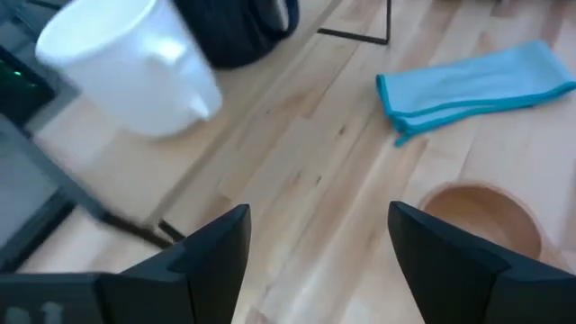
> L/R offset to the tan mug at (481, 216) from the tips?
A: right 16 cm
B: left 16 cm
A
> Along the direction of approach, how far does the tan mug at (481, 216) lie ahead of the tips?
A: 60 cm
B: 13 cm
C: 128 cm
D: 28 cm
B
